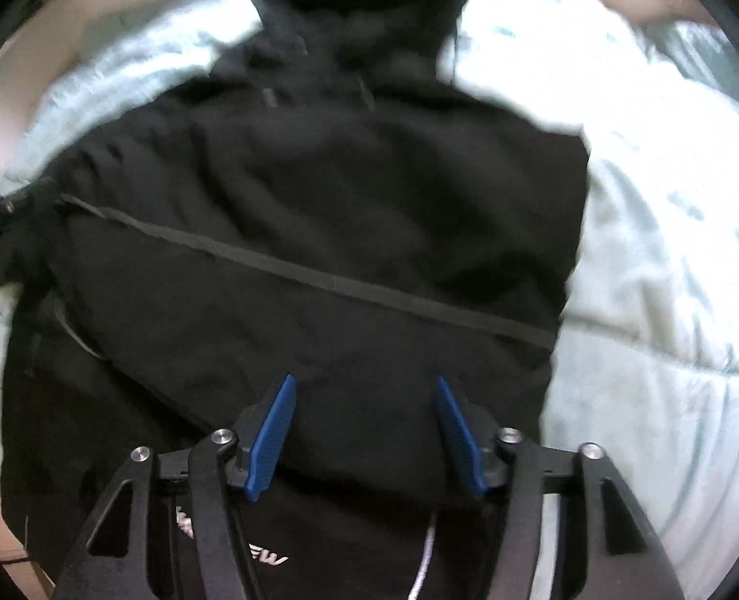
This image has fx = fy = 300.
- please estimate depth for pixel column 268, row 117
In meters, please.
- Around 0.168m.
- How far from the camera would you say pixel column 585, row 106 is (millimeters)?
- Around 176mm.
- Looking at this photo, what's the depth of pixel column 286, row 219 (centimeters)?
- Around 15.4cm.
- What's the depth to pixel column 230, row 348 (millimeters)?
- Around 136mm.
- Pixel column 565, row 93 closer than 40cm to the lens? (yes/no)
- Yes.
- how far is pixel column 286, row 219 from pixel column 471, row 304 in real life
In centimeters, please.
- Around 10.7cm.
